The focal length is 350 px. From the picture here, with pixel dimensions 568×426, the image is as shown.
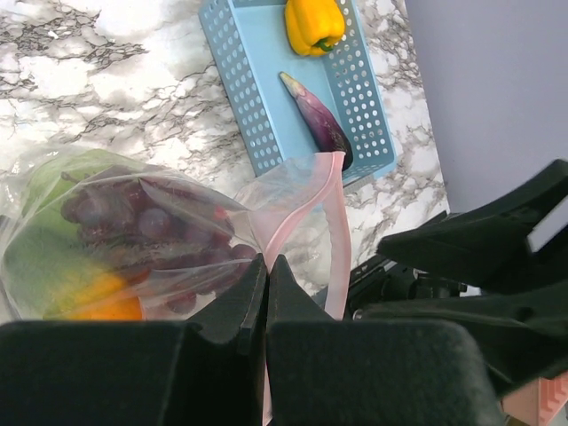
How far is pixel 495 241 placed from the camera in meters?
0.218

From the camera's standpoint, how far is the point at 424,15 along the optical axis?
0.706 m

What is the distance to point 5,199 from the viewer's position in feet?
1.048

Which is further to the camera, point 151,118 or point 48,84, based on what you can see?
point 151,118

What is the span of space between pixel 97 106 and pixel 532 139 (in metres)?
0.723

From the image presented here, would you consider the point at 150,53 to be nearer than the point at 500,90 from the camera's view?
Yes

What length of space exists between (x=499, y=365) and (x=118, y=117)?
0.405m

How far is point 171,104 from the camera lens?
417 millimetres

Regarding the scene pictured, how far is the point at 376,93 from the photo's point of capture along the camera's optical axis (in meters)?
0.516

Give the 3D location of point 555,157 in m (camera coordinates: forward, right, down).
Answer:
(0.633, 0.494, -0.110)

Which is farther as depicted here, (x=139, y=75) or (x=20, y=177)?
(x=139, y=75)

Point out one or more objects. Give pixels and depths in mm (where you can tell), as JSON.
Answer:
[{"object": "yellow pepper", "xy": [312, 24], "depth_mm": 470}, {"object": "pinkish zipper", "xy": [334, 240]}, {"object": "purple eggplant", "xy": [315, 120], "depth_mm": 509}, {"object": "zip-top bag", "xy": [160, 240], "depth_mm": 276}, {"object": "light-blue basket", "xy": [226, 80], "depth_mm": 443}, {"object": "marble table", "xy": [89, 106], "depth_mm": 365}]

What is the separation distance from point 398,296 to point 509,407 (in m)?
0.619

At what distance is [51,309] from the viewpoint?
23.5 centimetres

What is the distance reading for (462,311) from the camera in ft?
0.569

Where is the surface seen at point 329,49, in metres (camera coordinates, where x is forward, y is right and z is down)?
(0.513, 0.063, -0.250)

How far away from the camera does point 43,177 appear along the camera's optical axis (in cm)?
32.3

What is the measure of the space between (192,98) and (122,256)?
245 millimetres
